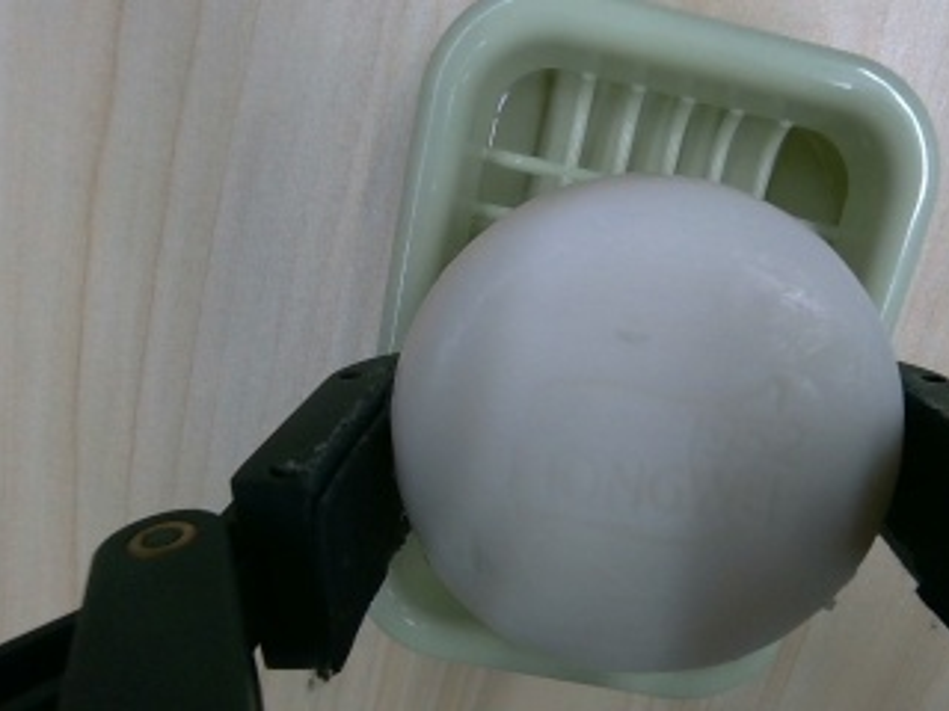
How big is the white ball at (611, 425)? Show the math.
Real span ≈ 6.1 cm
Endpoints: (392, 425), (900, 425)
Apparent span = 900 - 392 = 508 px
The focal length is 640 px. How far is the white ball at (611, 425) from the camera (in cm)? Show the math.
Depth = focal length · real span / apparent span = 640 · 6.1 / 508 = 7.7 cm
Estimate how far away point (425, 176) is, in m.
0.103
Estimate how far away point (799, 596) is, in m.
0.077
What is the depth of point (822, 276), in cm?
7.1
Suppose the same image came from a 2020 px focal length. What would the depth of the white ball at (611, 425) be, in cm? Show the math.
Depth = focal length · real span / apparent span = 2020 · 6.1 / 508 = 24.3 cm
